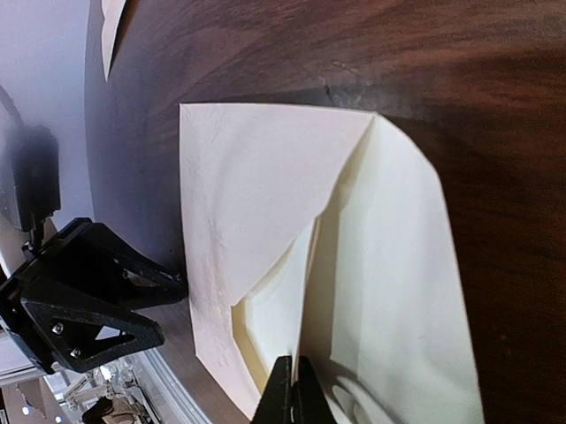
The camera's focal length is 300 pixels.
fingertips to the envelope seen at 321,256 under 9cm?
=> Yes
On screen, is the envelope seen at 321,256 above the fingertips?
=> Yes
